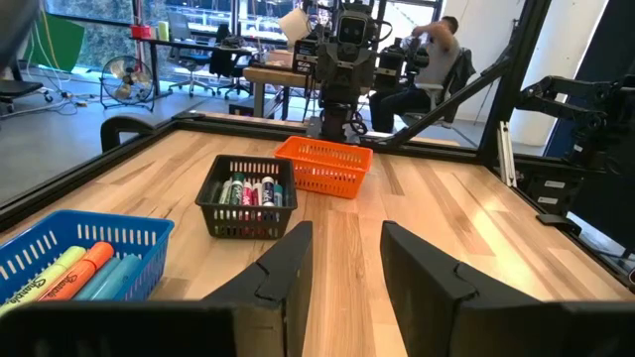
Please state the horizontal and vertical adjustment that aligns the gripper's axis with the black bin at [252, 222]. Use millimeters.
left 89, then down 117
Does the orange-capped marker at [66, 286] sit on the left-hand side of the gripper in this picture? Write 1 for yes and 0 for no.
1
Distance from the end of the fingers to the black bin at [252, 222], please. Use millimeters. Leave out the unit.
280
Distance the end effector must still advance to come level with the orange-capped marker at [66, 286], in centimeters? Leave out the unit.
10.7
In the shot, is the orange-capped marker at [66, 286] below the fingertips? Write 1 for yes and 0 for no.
1
